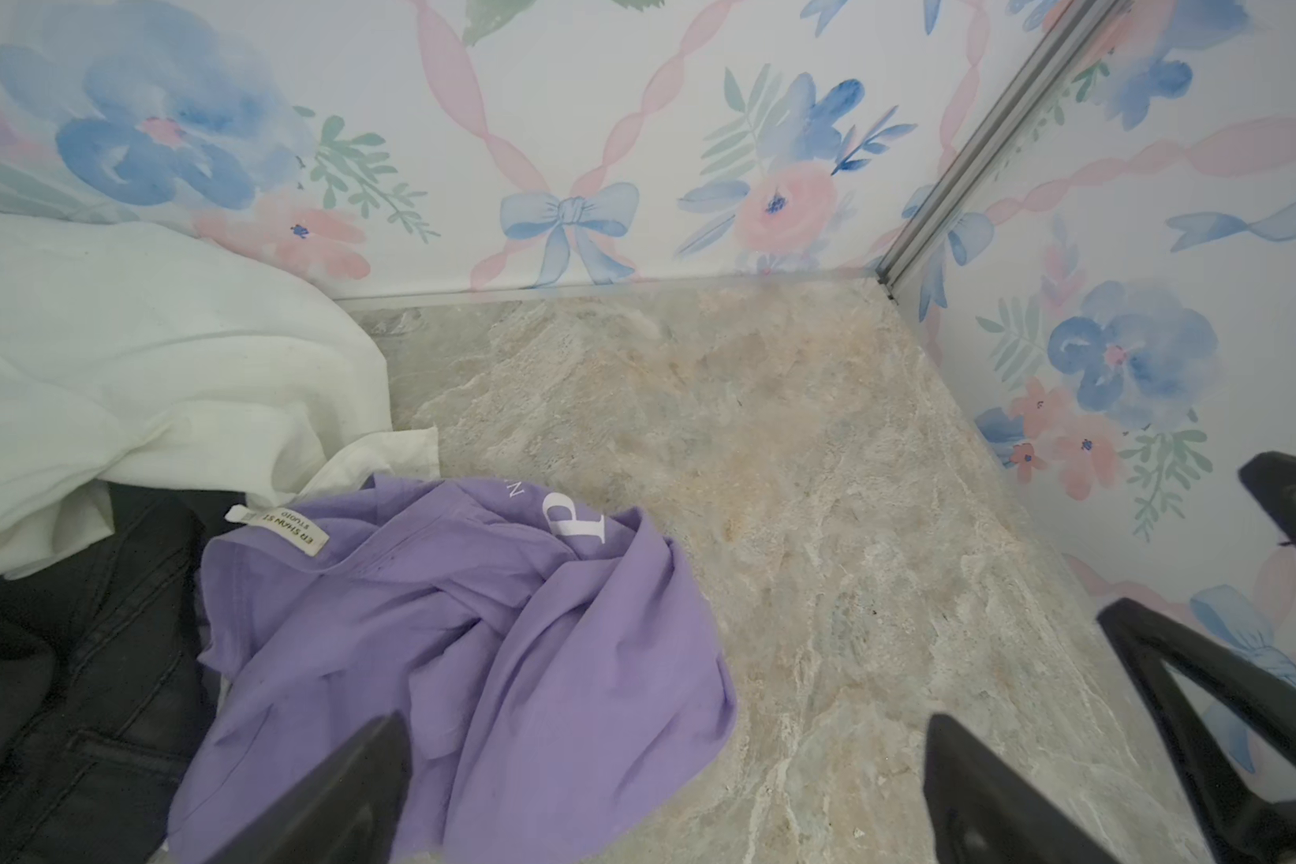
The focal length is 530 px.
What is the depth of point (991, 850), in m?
0.07
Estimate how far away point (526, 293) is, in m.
0.57
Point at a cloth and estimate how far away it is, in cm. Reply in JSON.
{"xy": [476, 610], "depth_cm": 36.5}
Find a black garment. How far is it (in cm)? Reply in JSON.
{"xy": [66, 712], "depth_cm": 25.9}
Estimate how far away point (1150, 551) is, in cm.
57.6
